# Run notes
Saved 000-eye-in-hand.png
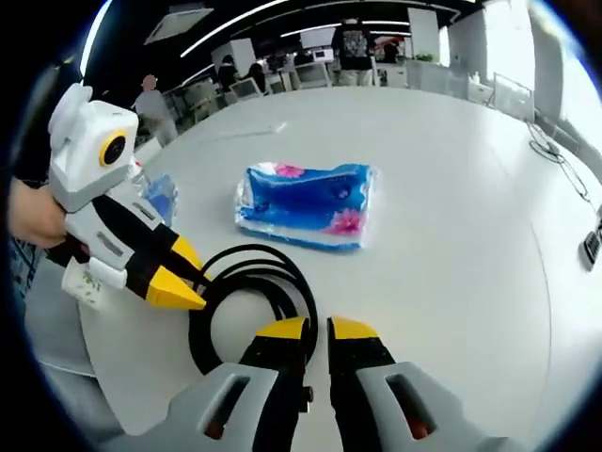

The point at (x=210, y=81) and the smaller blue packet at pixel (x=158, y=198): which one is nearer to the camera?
The smaller blue packet at pixel (x=158, y=198).
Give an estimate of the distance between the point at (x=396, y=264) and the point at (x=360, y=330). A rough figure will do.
Approx. 0.08 meters.
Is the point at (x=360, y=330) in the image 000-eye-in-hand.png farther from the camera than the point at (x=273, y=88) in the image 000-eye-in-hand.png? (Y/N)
N.
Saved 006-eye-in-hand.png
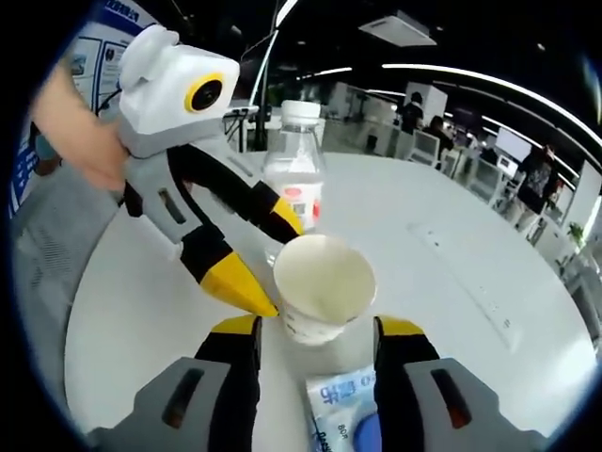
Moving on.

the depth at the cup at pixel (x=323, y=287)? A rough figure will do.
Approx. 0.12 meters.
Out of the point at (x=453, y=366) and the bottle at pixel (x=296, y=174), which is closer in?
The point at (x=453, y=366).
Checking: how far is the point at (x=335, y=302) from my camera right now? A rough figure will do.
Approx. 0.12 meters.
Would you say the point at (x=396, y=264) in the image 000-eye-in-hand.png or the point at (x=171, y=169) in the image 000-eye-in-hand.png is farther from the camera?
The point at (x=171, y=169) in the image 000-eye-in-hand.png.
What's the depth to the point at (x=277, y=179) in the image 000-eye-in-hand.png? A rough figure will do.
Approx. 0.20 meters.
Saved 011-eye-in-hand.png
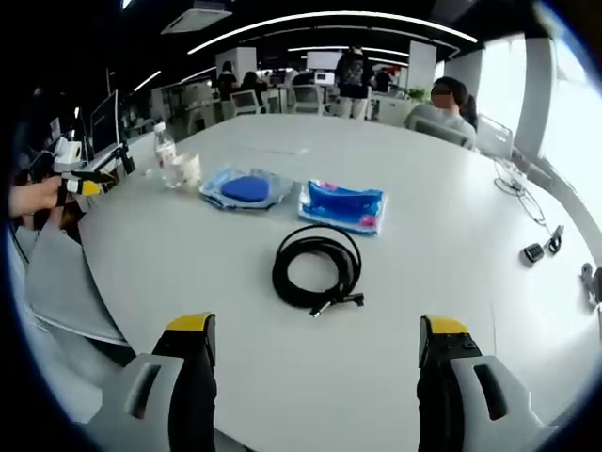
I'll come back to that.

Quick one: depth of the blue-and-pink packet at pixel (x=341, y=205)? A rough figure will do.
Approx. 0.32 meters.
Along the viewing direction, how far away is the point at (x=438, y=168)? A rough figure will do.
Approx. 0.51 meters.
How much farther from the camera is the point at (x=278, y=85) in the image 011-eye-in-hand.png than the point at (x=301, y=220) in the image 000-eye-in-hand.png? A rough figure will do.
2.75 meters.
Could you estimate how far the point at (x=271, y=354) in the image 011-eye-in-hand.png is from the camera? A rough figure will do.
Approx. 0.17 meters.
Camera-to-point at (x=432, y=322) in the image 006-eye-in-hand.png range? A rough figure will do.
Approx. 0.18 meters.
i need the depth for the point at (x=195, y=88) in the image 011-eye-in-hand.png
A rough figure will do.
Approx. 3.19 meters.
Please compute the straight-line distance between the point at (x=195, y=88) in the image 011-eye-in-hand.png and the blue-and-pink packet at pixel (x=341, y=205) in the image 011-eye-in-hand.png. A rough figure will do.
Approx. 5.23 meters.
